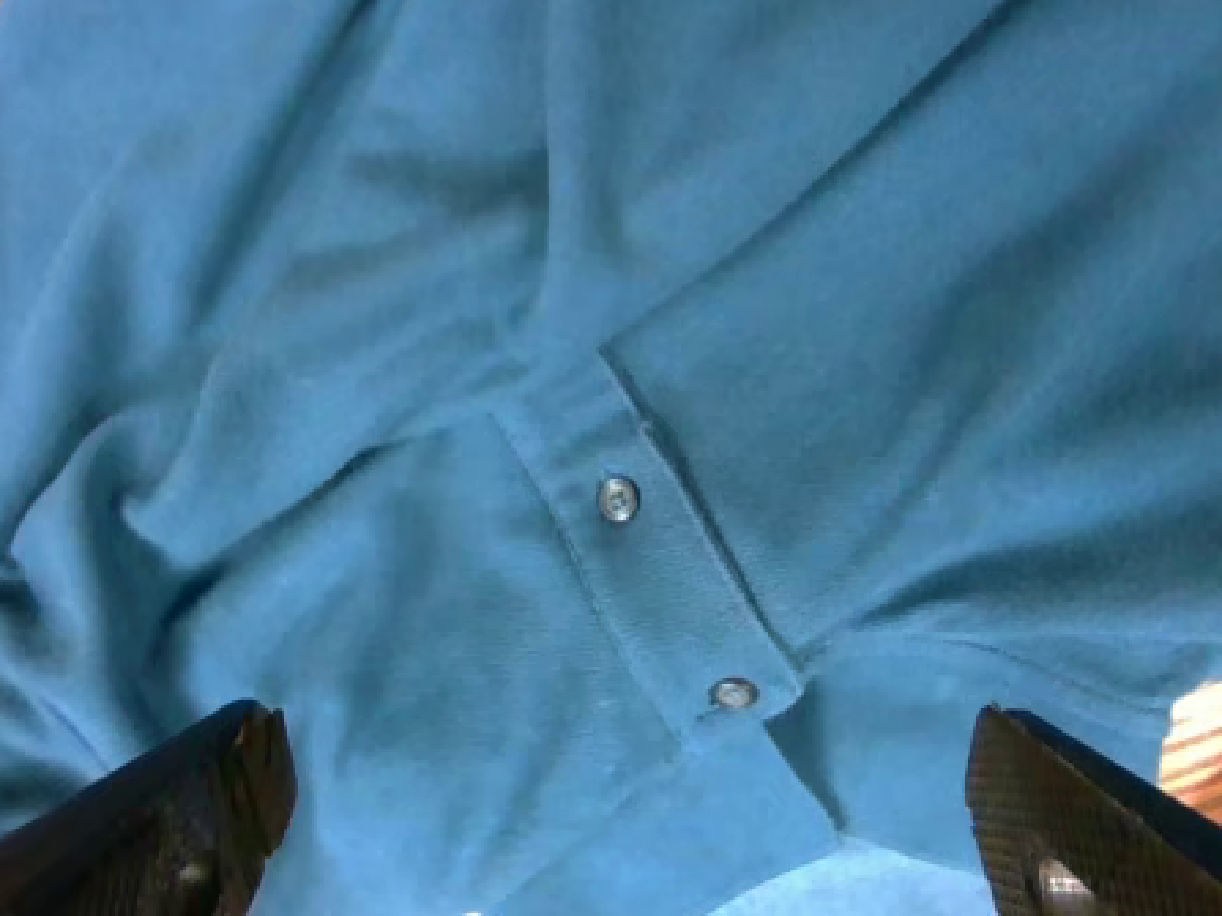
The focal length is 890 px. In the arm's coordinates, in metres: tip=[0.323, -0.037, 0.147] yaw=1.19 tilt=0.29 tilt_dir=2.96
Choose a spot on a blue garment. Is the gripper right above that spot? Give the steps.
Blue garment: at (949, 244)
Where the gripper would land: (662, 487)
Error right in the image ≈ 0.068 m
Error up in the image ≈ 0.061 m
Image right, in the arm's axes = (cos(yaw), sin(yaw)) = (cos(1.19), sin(1.19)) = (0.372, 0.928)
Image up, in the arm's axes = (-sin(yaw), cos(yaw)) = (-0.928, 0.372)
Move = error right * image right + error up * image up = 0.068 * (0.372, 0.928) + 0.061 * (-0.928, 0.372) = (-0.031, 0.086) m
Goal = tip + move = (0.323, -0.037) + (-0.031, 0.086) = (0.292, 0.049) m
Length of the move = sqrt((-0.031)^2 + 0.086^2) = 0.091 m
Lined up (within 0.02 m)? 0.091 >= 0.02, so no
